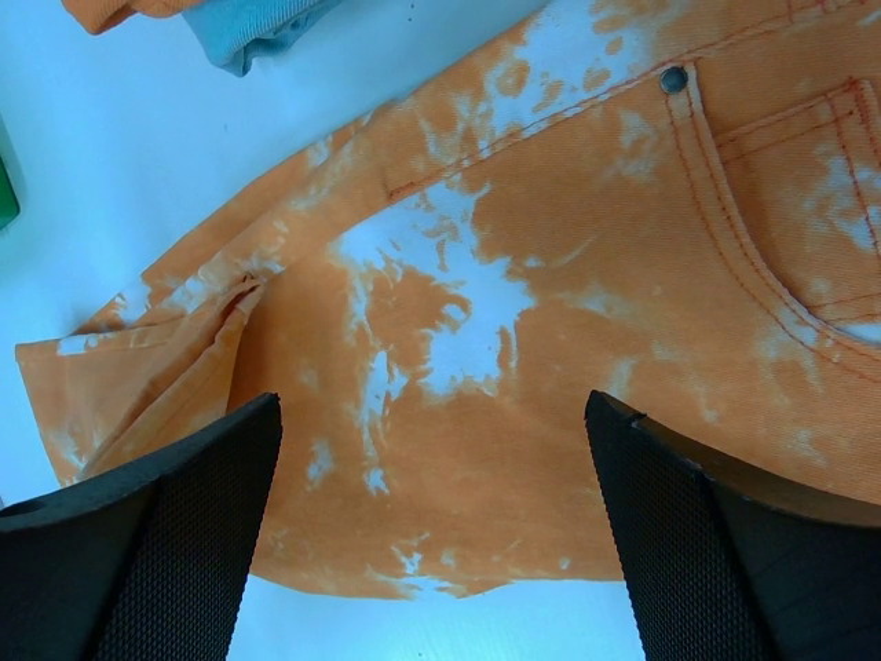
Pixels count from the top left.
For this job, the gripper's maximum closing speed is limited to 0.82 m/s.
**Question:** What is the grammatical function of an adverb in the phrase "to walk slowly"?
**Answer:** The adverb modifies the verb by indicating the manner in which the action is performed.

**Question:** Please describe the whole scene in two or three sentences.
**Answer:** An orange denim garment with irregular white, bleach-like patches lies on a pale surface, with a stitched pocket and a metal rivet at the right. Two dark, textured gripper jaws reach in from the lower corners. Folded blue and orange fabric is partly visible at the top left, and part of a green object appears at the left edge.

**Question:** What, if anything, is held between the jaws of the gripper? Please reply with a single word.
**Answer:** Nothing

**Question:** Give the lateral move that would center the gripper on the cloth at (551,358).
**Answer:** Should be 47 millimeters right.

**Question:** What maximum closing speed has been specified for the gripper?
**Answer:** 0.82 m/s

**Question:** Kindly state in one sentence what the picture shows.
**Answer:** The picture shows a robot gripper's open jaws above an orange and white mottled denim garment spread on a pale surface.

